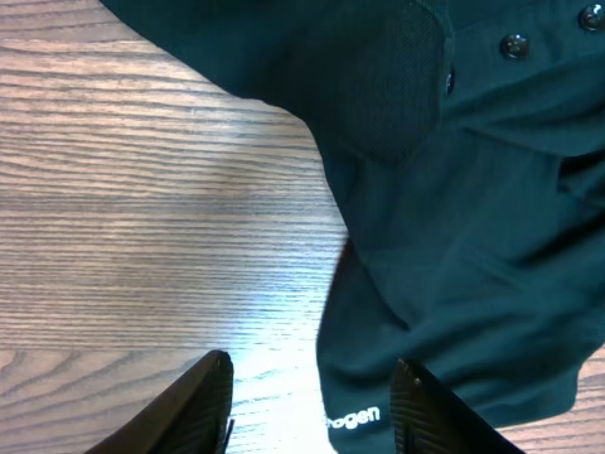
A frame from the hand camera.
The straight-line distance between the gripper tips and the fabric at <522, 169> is 15.6 cm.
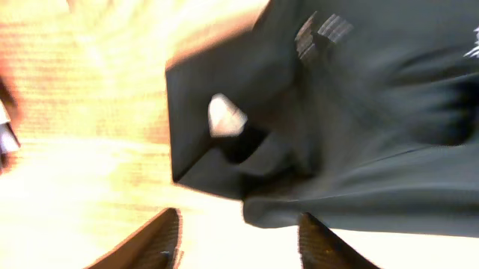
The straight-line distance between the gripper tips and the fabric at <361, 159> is 14.8 cm.
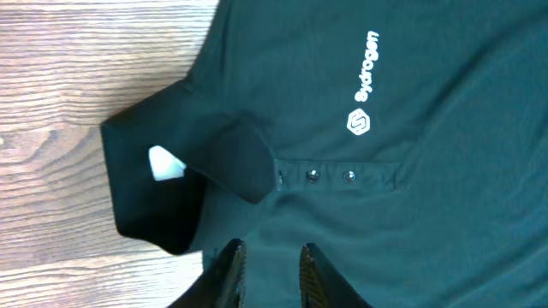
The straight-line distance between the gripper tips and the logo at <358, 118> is 21.0 cm.
